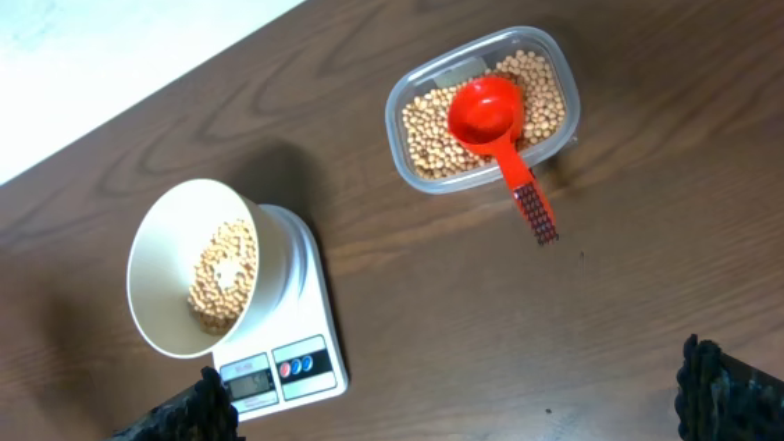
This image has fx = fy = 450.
remaining fingertip advance to the scoop at (487, 113)? Measure in meters.
That'd be 0.327 m.
lateral/vertical alignment correction for the scoop at (487, 113)
Measure in meters.
0.038 m to the right and 0.006 m up, then it's aligned.
Which side of the fingers is the white bowl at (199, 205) on, and how far over? Measure in meters.
Approximately 0.251 m to the left.
Relative to the TCP, is the scale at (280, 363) off to the right? True or false?
false
Along the line the hand is pointing, how far ahead of the fingertips does the scale lie? Measure in meters.
Approx. 0.299 m.
